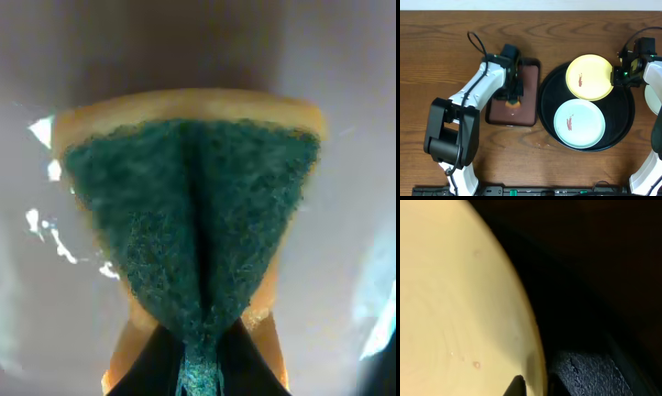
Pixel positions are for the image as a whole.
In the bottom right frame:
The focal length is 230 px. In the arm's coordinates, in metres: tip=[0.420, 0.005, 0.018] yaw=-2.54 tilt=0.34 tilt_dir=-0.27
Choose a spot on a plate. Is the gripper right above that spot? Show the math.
Plate: pixel (415, 317)
Going straight down, the gripper lands at: (530, 390)
Offset right in the picture ≈ -0.060 m
Offset up in the picture ≈ 0.027 m
Picture right, in the arm's axes = (cos(yaw), sin(yaw)) = (cos(-2.54), sin(-2.54)) = (-0.824, -0.566)
Picture up, in the arm's axes = (-sin(yaw), cos(yaw)) = (0.566, -0.824)
Move = offset right · picture right + offset up · picture up = -0.060 · (-0.824, -0.566) + 0.027 · (0.566, -0.824) = (0.065, 0.012) m
New position = tip + move = (0.420, 0.005) + (0.065, 0.012) = (0.485, 0.017) m
Distance to move = √(0.065² + 0.012²) = 0.066 m
Lined up (within 0.02 m)? 0.066 ≥ 0.02, so no
